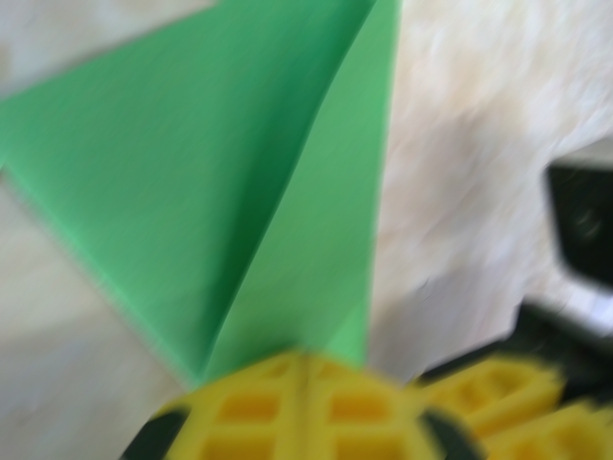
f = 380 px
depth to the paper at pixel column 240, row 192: 7.7 cm
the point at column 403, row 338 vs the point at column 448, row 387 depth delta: 3.6 cm
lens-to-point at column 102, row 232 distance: 6.3 cm
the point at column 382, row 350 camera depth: 14.1 cm
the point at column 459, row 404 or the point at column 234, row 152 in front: the point at column 234, row 152
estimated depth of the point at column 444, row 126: 13.2 cm
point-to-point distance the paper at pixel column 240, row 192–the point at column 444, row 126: 8.8 cm
